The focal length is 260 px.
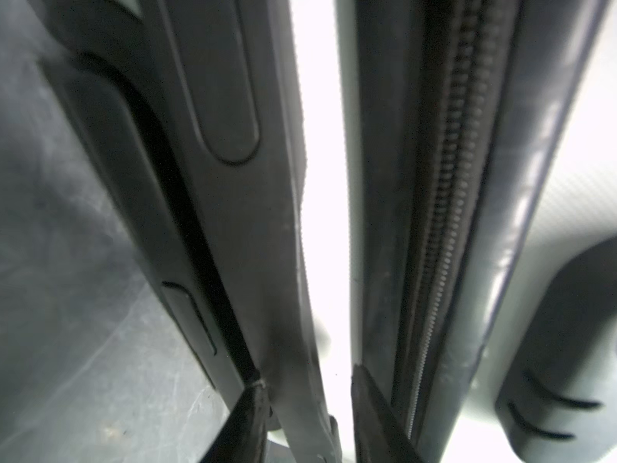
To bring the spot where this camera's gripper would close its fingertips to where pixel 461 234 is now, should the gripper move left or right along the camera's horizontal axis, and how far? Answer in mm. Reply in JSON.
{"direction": "right", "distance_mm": 33}

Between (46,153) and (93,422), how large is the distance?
84mm

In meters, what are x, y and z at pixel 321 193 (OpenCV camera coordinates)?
(0.003, -0.009, 0.068)

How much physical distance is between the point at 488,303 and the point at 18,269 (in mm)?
125

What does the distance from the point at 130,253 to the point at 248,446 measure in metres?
0.079

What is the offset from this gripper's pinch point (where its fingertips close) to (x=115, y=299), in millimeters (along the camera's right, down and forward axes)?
(-73, -28, 4)

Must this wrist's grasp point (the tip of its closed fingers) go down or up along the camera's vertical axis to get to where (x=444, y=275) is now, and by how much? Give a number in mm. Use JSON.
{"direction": "up", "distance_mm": 41}

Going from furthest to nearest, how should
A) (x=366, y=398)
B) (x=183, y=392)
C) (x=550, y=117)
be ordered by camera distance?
(x=183, y=392)
(x=366, y=398)
(x=550, y=117)

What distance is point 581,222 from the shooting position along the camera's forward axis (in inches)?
2.24

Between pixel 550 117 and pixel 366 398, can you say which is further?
pixel 366 398

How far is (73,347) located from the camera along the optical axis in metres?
0.084

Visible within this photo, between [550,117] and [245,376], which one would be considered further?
[245,376]

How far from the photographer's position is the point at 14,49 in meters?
0.071

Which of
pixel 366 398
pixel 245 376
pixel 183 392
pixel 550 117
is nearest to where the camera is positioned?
pixel 550 117

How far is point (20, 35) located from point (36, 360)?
0.277ft

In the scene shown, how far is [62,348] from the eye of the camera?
0.081 meters

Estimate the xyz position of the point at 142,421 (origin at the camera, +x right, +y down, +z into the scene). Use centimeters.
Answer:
(-6.8, 7.3, 10.8)

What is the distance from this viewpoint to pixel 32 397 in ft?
0.243

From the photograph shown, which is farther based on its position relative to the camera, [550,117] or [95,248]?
[95,248]

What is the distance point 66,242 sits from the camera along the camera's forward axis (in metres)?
0.082

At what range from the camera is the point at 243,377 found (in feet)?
0.314

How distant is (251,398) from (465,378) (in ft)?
0.226

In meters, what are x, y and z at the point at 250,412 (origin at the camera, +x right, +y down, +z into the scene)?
(-0.016, 0.046, 0.070)

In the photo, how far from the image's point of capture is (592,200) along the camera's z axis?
0.054 m

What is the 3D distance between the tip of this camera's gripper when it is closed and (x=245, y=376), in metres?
0.025

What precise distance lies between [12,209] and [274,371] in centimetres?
8.3

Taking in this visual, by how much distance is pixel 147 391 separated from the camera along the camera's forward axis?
0.111 metres
